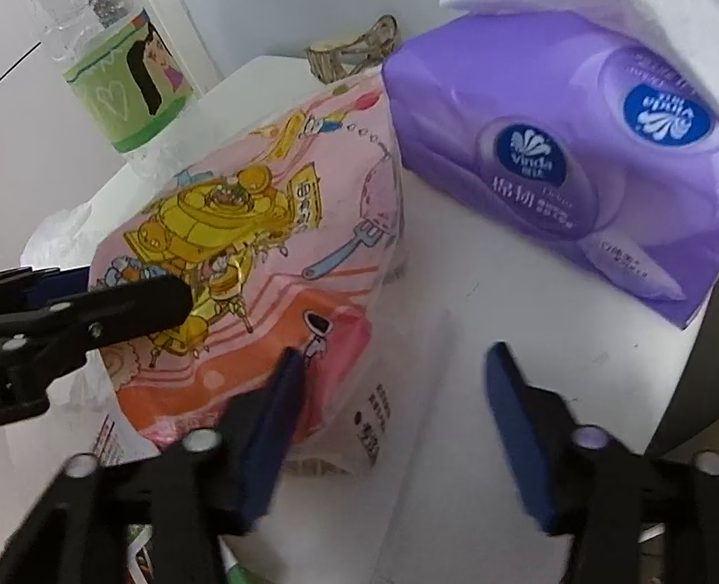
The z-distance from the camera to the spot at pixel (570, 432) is 0.08 m.
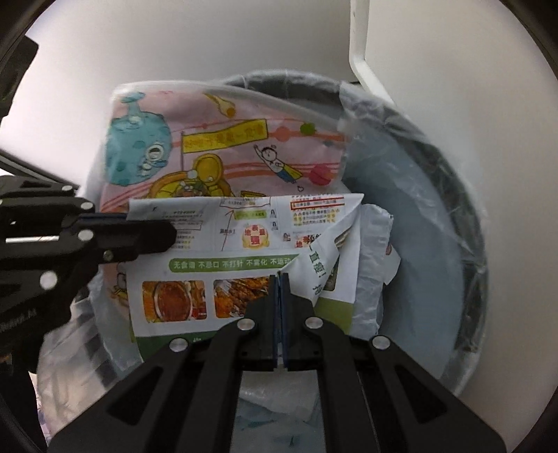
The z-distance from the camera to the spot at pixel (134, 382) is 0.04 m.
